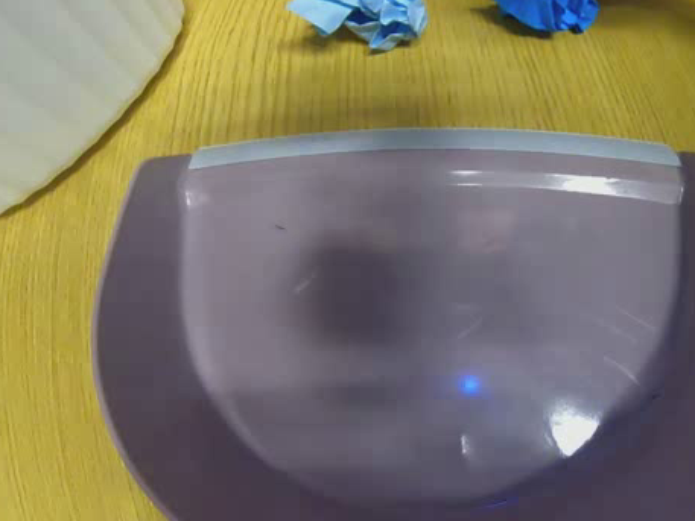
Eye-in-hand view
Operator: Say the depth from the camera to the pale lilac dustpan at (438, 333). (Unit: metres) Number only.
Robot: 0.143
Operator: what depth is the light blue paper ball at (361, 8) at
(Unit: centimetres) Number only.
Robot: 18.1
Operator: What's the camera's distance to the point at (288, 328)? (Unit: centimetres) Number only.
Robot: 15.2
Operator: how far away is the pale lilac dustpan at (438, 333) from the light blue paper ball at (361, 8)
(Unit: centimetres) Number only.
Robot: 15.5
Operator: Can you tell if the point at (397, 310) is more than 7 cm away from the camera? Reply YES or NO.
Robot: YES
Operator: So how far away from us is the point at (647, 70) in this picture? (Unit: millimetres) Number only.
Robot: 181
